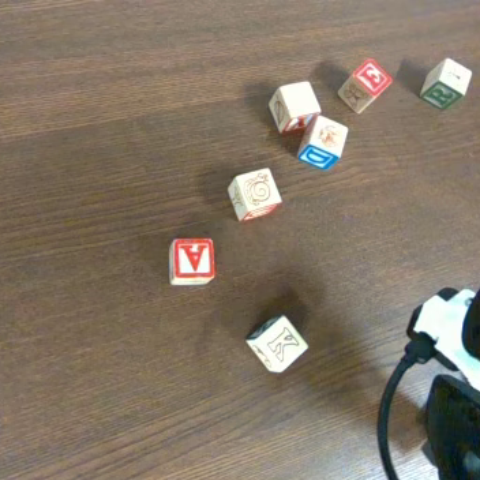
find the forward offset of the green-marked cube at 446,83 from the fingertips along the tool axis
[mm] Roughly is fine. Number only.
376
Could you work out how far sideways the hand has to go to line up with the green-marked cube at 446,83, in mm? Roughly is fine.
right 224
The green-marked cube at 446,83: how far above or below the gripper axis, as the wrist camera sees it, in mm? Roughly is fine.
up 27
